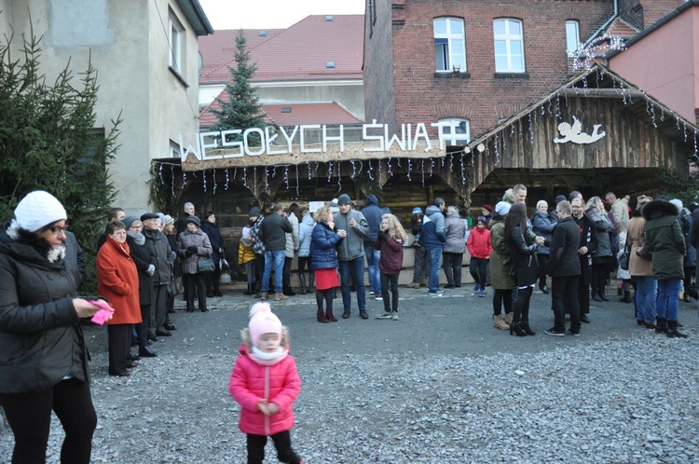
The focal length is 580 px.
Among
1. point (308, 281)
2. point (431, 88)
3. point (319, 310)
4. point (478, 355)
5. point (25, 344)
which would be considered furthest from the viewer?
point (431, 88)

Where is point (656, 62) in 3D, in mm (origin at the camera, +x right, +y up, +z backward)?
(9739, 5364, -18453)

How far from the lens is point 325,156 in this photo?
14.0 meters

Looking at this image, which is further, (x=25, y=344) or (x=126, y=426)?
(x=126, y=426)

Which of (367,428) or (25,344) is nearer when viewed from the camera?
(25,344)

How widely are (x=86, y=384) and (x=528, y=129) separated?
1367 cm

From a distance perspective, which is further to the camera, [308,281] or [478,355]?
[308,281]

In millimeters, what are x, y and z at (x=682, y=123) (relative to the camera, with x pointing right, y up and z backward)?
(8321, 2711, -14531)

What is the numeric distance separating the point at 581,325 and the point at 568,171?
9.65 m

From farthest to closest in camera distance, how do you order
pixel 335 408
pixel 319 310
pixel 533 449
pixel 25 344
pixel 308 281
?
pixel 308 281, pixel 319 310, pixel 335 408, pixel 533 449, pixel 25 344

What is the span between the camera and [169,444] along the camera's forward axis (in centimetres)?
472

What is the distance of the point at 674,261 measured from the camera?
25.7 feet

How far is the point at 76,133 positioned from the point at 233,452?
705 cm

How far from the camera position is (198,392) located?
20.0 feet

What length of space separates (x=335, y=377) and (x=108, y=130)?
30.7 ft

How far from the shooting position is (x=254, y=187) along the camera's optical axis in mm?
14352

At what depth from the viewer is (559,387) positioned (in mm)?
5926

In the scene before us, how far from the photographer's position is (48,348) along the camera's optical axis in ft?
10.6

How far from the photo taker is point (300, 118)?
33656 millimetres

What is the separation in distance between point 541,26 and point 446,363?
59.9 ft

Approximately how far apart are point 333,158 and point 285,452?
426 inches

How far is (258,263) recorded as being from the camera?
1350 centimetres

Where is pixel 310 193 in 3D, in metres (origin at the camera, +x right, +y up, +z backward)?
(-1.07, 1.07, -16.11)
